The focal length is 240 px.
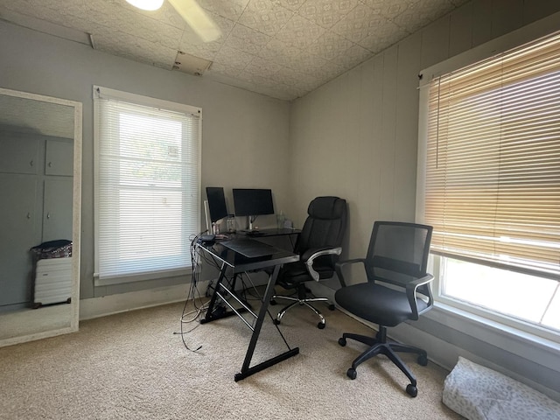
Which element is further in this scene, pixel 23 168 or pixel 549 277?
pixel 23 168

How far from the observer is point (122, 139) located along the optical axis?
8.25 ft

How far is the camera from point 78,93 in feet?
7.59

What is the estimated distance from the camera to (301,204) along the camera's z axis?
3379mm

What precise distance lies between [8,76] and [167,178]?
1.49 m

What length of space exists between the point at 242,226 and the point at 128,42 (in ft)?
7.42

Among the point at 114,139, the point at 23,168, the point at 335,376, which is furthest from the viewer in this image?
the point at 114,139

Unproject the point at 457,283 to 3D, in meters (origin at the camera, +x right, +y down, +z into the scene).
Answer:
(1.39, 0.57, 1.87)

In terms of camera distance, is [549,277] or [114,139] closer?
[549,277]

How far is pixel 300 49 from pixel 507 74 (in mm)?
1615

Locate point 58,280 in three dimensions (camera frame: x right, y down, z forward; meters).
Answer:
(-2.07, 0.66, 2.22)

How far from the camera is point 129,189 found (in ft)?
8.38

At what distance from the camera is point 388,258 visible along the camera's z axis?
2.06 meters

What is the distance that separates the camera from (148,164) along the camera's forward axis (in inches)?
104

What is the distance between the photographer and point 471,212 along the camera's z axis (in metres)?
1.69

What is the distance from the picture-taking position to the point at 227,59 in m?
2.49

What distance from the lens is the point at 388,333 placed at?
2.21m

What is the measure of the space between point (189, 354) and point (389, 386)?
1.48 meters

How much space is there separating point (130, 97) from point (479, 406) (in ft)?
12.2

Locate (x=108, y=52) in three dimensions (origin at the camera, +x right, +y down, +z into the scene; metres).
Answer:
(-1.73, -1.59, 2.40)

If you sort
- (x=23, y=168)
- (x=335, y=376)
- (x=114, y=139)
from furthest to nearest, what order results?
1. (x=114, y=139)
2. (x=23, y=168)
3. (x=335, y=376)

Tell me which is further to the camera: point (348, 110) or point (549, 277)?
point (348, 110)

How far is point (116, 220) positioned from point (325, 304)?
2507mm
